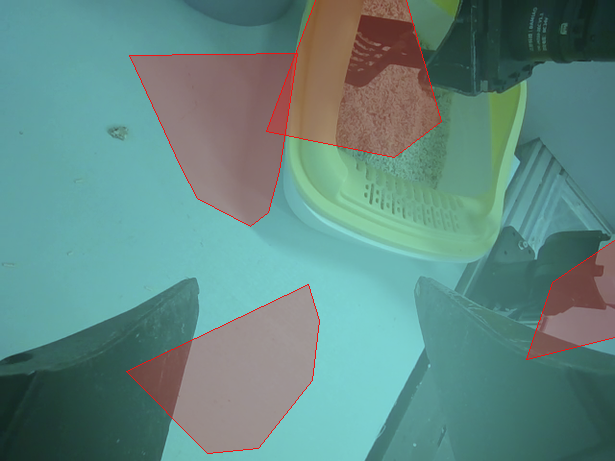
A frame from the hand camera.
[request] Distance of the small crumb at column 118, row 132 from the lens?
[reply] 36.4 centimetres
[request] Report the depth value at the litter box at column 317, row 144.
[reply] 34.5 centimetres
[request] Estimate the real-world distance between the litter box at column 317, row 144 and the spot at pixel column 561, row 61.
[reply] 19.7 centimetres
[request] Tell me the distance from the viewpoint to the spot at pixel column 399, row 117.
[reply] 50.1 centimetres
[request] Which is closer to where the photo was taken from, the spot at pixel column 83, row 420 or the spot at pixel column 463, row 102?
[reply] The spot at pixel column 83, row 420
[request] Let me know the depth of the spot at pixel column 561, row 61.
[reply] 27.4 centimetres
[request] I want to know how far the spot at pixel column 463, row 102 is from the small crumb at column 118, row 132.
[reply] 44.6 centimetres
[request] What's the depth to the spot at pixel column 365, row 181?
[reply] 36.3 centimetres
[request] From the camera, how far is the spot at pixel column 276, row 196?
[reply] 42.3 centimetres
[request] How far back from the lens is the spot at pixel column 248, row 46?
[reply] 44.9 centimetres
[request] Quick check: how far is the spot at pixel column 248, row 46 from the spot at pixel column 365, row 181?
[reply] 23.2 centimetres
